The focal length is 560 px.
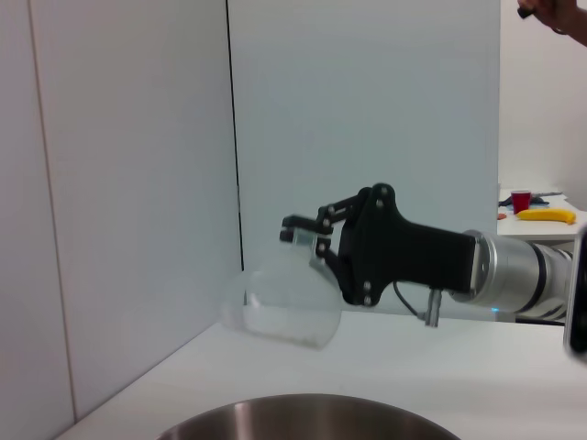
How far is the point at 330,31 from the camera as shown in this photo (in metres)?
0.82

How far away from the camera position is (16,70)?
50.1 centimetres

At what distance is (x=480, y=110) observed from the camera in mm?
779

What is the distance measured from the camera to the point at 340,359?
0.70m

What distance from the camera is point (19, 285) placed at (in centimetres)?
51.2

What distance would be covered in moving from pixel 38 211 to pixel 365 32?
1.694 feet

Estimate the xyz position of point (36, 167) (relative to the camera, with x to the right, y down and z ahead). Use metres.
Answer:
(-0.234, -0.051, 0.525)

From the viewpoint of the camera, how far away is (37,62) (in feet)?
1.71

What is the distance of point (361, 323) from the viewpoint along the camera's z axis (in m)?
0.83

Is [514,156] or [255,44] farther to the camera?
[514,156]

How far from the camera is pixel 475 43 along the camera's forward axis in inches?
30.12

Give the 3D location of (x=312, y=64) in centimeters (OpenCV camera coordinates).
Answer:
(3.8, -23.7, 84.2)

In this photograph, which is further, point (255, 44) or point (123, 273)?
point (255, 44)

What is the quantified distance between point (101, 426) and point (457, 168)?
56.6 centimetres

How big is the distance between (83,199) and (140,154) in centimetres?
11.0

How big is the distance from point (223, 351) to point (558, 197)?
6.413 feet

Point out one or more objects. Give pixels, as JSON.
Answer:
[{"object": "grain cup", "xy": [286, 305]}]

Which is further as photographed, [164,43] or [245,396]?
[164,43]
